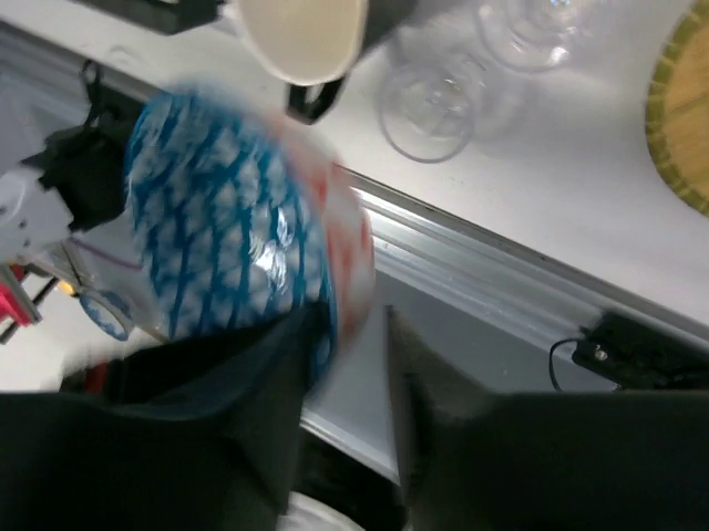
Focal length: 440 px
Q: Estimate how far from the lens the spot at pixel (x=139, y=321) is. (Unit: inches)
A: The z-distance from the camera to the spot at pixel (x=139, y=321) is 35.9 inches.
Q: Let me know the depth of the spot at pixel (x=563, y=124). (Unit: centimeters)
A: The spot at pixel (x=563, y=124) sits 30.2 centimeters from the camera.
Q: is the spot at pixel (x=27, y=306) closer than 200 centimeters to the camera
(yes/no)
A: yes
